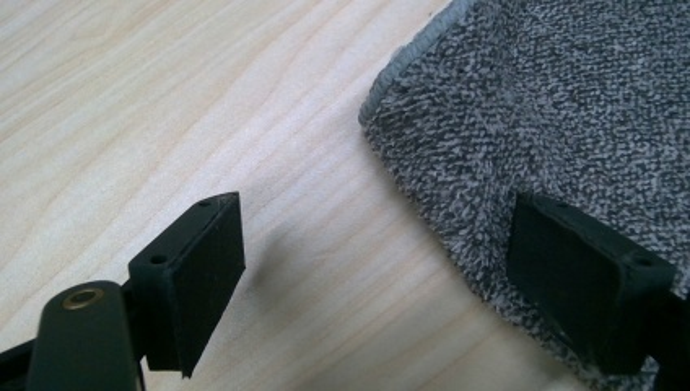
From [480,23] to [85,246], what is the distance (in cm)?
14.2

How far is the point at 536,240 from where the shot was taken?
0.079 metres

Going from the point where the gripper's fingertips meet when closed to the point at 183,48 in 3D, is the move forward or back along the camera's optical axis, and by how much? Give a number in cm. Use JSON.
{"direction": "forward", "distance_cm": 2.1}

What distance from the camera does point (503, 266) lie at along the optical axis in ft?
0.290

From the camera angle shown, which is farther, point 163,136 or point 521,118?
point 163,136

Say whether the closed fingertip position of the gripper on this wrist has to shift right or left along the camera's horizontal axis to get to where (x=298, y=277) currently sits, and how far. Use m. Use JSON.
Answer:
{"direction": "left", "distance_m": 0.024}

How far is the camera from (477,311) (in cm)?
10.2

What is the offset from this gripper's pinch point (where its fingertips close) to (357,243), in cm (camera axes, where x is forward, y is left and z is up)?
(-0.3, 0.6, -0.7)

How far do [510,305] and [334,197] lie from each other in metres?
0.059

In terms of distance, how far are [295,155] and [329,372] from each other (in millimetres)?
68

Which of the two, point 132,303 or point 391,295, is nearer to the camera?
point 132,303

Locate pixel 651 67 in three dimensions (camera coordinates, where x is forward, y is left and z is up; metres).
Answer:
(0.098, -0.086, 0.036)

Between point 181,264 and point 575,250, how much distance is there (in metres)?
0.077

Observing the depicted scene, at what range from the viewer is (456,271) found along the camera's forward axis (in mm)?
106

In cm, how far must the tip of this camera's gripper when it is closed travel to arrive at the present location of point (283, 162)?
3.6

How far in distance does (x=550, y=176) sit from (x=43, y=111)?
0.175 m

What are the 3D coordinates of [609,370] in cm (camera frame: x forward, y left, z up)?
(6.5, -4.9, -3.2)

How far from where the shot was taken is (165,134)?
0.412 feet

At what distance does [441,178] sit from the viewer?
8.7 cm

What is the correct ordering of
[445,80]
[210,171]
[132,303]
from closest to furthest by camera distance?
[132,303] < [445,80] < [210,171]

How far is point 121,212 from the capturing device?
119mm

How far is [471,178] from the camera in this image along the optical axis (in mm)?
87

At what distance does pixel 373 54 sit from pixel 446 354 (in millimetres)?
102

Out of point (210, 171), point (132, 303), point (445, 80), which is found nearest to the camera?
point (132, 303)

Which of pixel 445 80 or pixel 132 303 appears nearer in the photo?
pixel 132 303

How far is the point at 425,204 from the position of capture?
0.089 metres

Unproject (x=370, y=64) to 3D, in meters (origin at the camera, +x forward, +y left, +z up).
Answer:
(0.126, -0.009, 0.047)
